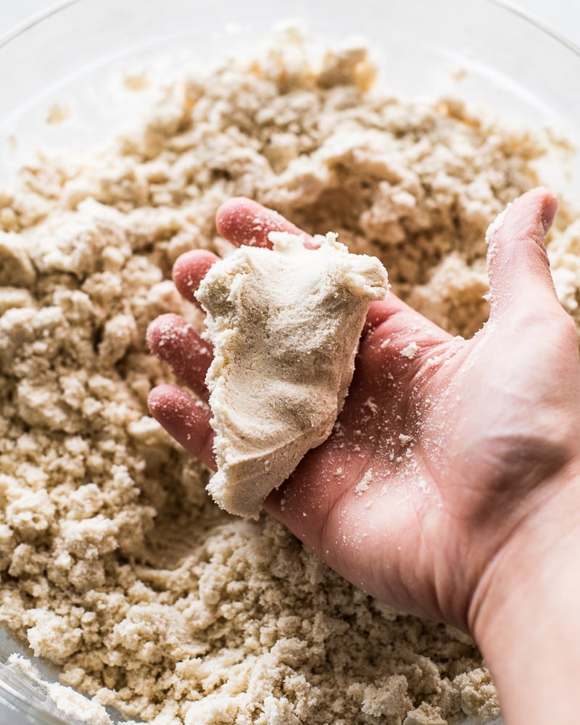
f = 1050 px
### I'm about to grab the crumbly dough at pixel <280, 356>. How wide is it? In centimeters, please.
The estimated width of the crumbly dough at pixel <280, 356> is 4.8 centimeters.

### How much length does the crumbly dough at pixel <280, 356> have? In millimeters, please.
The actual length of the crumbly dough at pixel <280, 356> is close to 94 millimeters.

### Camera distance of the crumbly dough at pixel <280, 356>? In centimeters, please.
In camera coordinates, the crumbly dough at pixel <280, 356> has a depth of 34.8 centimeters.

